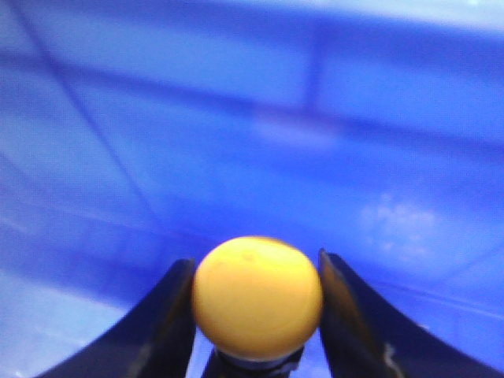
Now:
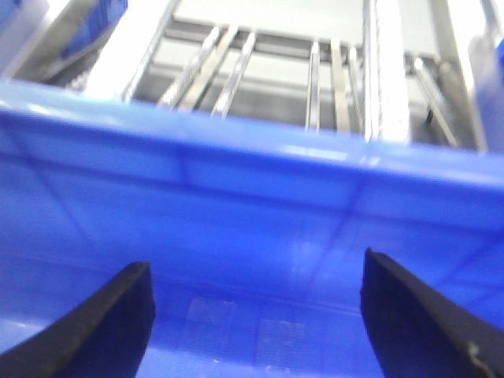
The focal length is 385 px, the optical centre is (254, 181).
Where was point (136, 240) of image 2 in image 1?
[205, 199]
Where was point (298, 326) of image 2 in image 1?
hidden
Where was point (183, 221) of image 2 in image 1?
[284, 176]
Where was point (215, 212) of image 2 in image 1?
[345, 162]
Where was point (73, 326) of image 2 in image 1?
on the gripper
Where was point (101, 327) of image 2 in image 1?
on the gripper
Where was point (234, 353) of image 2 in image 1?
hidden
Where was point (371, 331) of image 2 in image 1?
on the gripper
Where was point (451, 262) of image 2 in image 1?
out of view
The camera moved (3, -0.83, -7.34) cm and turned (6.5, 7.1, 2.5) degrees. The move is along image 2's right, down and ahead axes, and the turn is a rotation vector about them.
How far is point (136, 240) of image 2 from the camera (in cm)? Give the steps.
In image 1: (205, 199)
Lens distortion: small
Corrected for the turn = (205, 199) rotated by (-6.5, -7.1, -2.5) degrees = (156, 247)
Disparity in x = 156 − 136 = 20 px
Pixels from centre = 156 − 254 = -98 px
Depth = (focal length × move right − pixels from centre × move ahead) ÷ disparity = (385 × 3 − (-98) × (-7.34)) ÷ 20 = (1155 − 719.32) ÷ 20 = 435.68 ÷ 20 = 21.8 cm
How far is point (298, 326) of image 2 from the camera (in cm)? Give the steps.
In image 1: hidden, so can't triangulate
Depth by eye ≈ 26.1 cm
